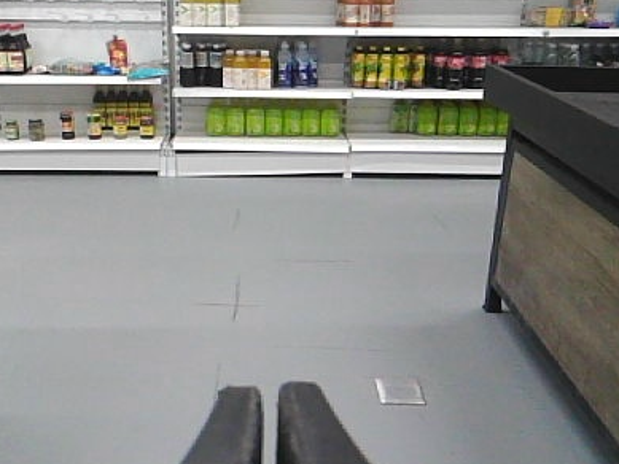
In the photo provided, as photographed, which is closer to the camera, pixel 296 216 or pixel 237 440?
pixel 237 440

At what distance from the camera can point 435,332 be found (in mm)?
2359

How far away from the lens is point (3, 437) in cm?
176.0

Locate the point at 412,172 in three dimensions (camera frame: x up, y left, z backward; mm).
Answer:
(303, -519, -4028)

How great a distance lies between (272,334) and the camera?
231.2 centimetres

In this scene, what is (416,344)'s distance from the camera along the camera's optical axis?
228.8cm

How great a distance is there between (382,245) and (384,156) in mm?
1018

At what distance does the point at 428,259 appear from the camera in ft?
9.62

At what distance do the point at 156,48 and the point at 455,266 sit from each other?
2.12 meters

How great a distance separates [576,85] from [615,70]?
10.9 centimetres

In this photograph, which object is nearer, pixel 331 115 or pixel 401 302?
pixel 401 302

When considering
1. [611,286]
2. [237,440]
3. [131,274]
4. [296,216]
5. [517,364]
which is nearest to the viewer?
[237,440]

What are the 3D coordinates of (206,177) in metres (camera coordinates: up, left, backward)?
(0.280, 0.527, -3.963)

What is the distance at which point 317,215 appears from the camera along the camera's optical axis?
3412 millimetres

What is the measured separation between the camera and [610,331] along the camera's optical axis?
165.1 cm

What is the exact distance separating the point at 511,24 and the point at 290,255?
80.13 inches

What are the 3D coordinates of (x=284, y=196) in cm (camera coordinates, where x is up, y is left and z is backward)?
(16.9, 12.2, -368.1)

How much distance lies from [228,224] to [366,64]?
4.067 feet

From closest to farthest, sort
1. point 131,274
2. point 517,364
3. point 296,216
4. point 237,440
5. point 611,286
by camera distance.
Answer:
point 237,440, point 611,286, point 517,364, point 131,274, point 296,216

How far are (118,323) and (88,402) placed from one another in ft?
1.49

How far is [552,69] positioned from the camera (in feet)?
7.32

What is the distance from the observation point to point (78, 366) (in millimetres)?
2081

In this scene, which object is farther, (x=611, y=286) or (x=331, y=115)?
(x=331, y=115)
